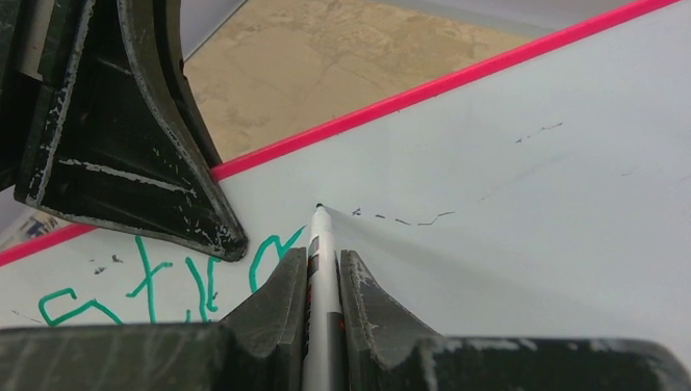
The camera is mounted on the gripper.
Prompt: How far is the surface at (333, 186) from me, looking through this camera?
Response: 7.0 in.

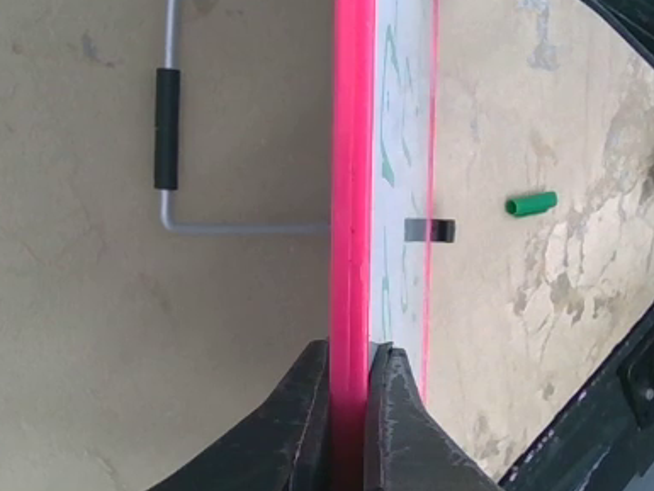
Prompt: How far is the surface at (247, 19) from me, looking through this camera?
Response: 13.9 in.

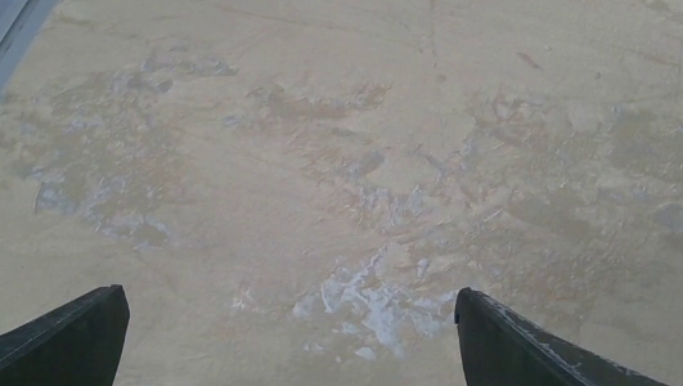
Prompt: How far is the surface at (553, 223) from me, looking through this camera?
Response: 10.0 in.

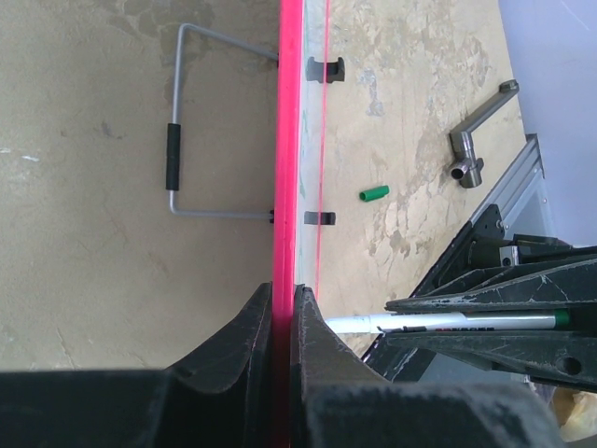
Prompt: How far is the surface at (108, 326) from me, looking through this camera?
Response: 12.2 in.

